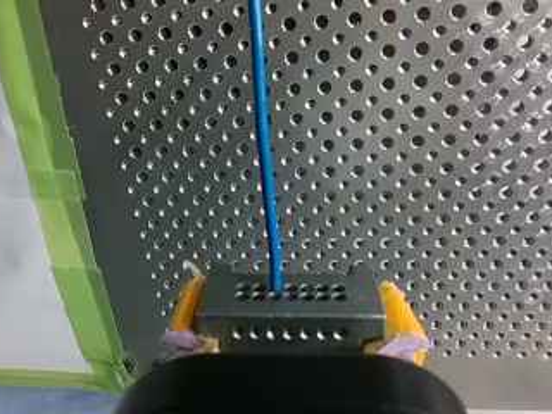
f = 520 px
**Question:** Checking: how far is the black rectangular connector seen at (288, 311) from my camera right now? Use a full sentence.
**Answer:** From the viewpoint of this photo, the black rectangular connector seen at (288, 311) is 0.112 m away.

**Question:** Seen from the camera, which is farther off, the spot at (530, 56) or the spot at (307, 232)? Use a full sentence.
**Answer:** Looking at the spot at (530, 56) and the spot at (307, 232), the one further back is the spot at (307, 232).

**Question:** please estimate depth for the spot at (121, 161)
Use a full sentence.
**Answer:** The picture puts the spot at (121, 161) at a depth of 0.387 m.

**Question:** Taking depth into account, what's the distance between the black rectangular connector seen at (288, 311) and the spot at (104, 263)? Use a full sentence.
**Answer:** A string stretched from the black rectangular connector seen at (288, 311) to the spot at (104, 263) would measure 0.355 m.

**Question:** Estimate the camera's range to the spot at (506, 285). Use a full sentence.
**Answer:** From where the picture was taken, the spot at (506, 285) is about 0.393 m away.

